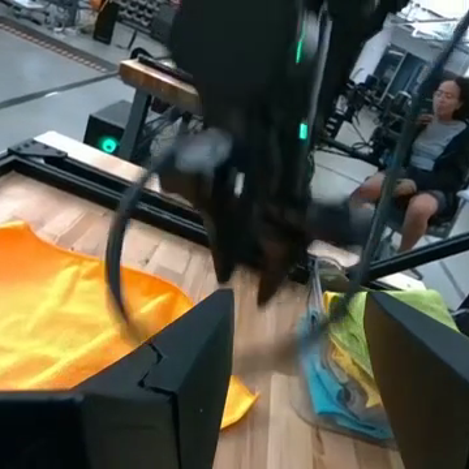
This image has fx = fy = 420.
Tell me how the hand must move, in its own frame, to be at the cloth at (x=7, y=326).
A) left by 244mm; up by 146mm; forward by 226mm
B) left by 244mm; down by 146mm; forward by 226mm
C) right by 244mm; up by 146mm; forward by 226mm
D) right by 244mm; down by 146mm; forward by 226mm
B)
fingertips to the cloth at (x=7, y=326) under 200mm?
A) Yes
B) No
B)
